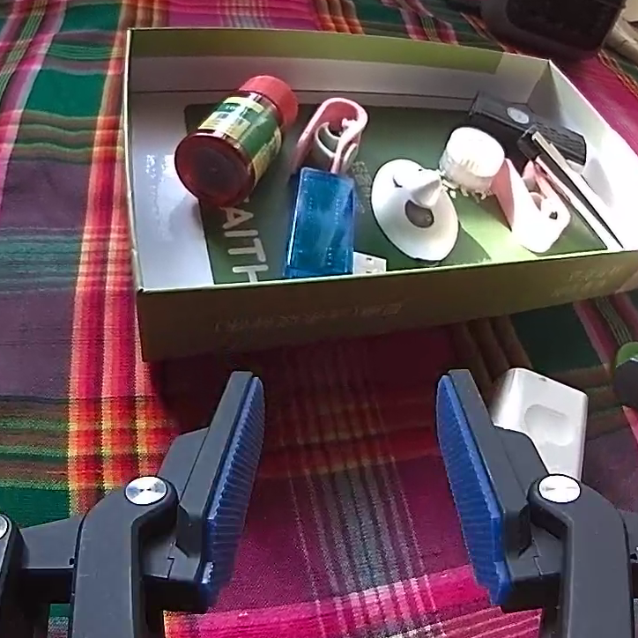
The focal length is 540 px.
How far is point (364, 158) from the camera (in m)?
0.242
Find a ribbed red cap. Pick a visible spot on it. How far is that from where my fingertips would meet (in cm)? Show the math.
Where the fingertips would meet: pixel (344, 387), depth ≈ 13.1 cm
Ribbed red cap: pixel (267, 85), depth ≈ 20.9 cm
Forward = object depth − fingertip depth = 20.9 − 13.1 = 7.8 cm
Right of the fingertips ≈ -3.1 cm
Down from the fingertips ≈ -9.9 cm
Total distance = √(forward² + right² + down²) = √(7.8² + (-3.1)² + (-9.9)²) = 13.0 cm
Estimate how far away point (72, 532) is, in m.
0.070
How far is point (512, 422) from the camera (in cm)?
15.0
